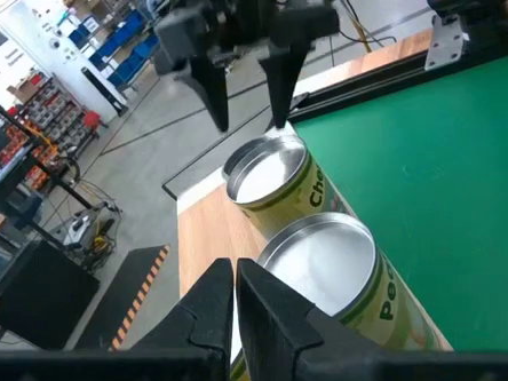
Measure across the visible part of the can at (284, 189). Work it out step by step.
True size ≈ 6.0 cm
Endpoints: (247, 215), (319, 166)
Size in the image = √((319 − 247)² + (215 − 166)²) = 87 px
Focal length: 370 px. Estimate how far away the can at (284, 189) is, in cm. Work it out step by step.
Depth = focal length × true size ÷ size in the image = 370 × 6.0 ÷ 87 = 25.5 cm
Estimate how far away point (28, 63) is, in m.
5.37
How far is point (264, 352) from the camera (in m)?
0.07
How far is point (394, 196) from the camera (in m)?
0.50
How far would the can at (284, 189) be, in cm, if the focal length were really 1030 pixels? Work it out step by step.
Depth = focal length × true size ÷ size in the image = 1030 × 6.0 ÷ 87 = 71.0 cm
